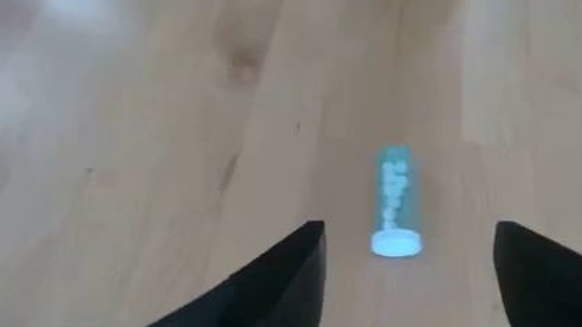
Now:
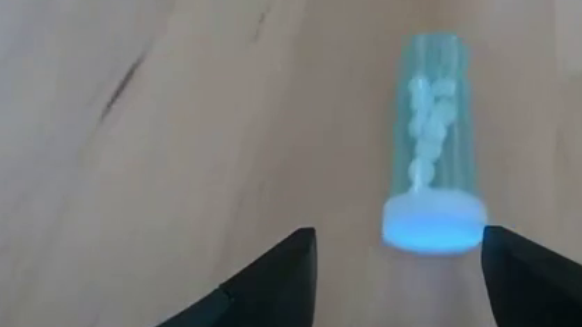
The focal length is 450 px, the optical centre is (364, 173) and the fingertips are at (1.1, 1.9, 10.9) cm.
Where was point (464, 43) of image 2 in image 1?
[407, 142]
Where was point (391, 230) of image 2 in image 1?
[376, 245]
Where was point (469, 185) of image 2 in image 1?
[414, 226]
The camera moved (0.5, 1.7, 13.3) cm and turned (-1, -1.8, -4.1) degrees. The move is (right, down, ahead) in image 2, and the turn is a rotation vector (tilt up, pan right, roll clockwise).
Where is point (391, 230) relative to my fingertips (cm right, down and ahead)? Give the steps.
In image 1: (376, 245)
Lens distortion: small
Without the rotation = (376, 245) rotated by (1, 1.8, 4.1) degrees = (385, 238)
Disparity in y = 238 - 230 = 8 px, too small to triangulate
Estimated depth ≈ 11.3 cm
Right of the camera = (x - centre x) * depth / focal length = (391 - 364) * 11.3 / 450 = 0.7 cm
Down from the camera = (y - centre y) * depth / focal length = (230 - 173) * 11.3 / 450 = 1.4 cm
Offset = (right, down, depth) - fingertips = (0.7, 1.4, 11.3) - (1.1, 1.9, 10.9) = (-0.4, -0.5, 0.4) cm
Between the fingers? maybe
